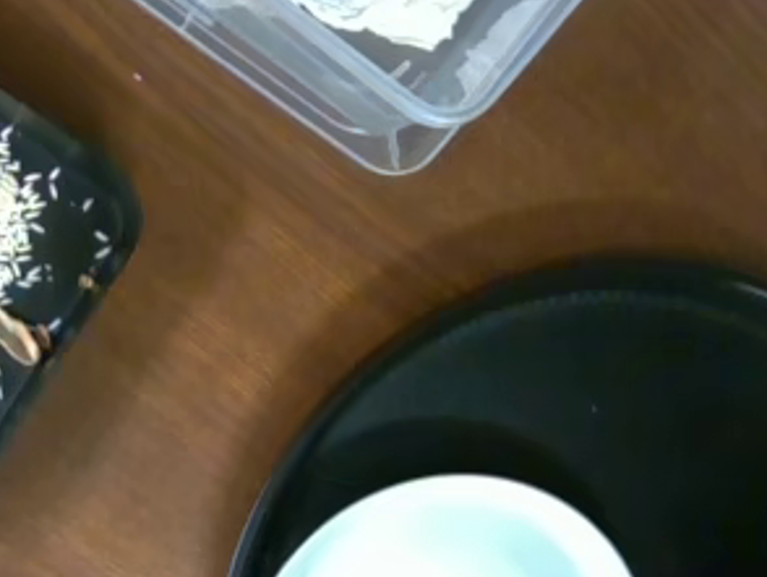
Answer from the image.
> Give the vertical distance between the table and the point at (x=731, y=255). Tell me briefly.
It's 0 mm up.
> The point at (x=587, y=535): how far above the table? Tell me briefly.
Its height is 19 mm.
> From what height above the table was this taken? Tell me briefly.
The camera is at 368 mm.
